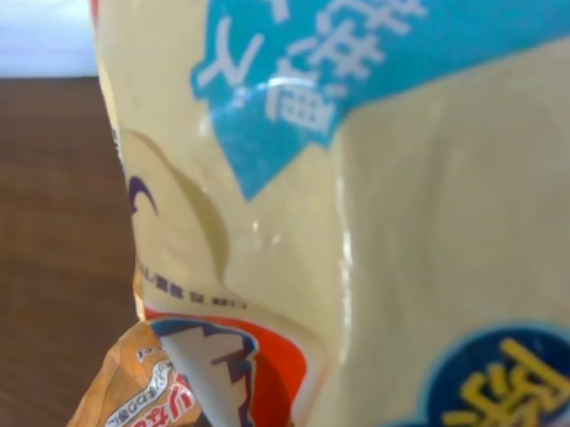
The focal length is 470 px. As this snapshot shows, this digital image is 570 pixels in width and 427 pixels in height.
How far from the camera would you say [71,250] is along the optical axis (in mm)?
322

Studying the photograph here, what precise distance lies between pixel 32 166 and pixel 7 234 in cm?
5.8

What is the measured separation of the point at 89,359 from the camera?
28.5 centimetres

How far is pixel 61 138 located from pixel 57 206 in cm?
6.1

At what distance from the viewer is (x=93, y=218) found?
12.82 inches

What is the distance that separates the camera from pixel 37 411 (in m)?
0.285

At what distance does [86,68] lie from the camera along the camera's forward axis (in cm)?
37.7

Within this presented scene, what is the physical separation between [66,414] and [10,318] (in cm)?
8.8

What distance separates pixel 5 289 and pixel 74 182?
9.2 centimetres

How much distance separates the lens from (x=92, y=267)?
31.0 cm

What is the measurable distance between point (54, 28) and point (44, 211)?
13.4cm

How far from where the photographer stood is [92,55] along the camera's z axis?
0.357 m

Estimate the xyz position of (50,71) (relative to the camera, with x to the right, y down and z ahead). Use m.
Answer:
(-0.202, -0.122, 0.395)

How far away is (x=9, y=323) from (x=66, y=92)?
19.2 centimetres

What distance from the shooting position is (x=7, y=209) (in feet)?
1.184

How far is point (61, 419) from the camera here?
0.277m

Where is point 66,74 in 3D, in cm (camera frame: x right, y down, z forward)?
(-18.7, -11.9, 39.3)

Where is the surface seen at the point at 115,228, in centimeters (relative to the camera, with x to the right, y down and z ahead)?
(-11.5, 1.0, 31.5)
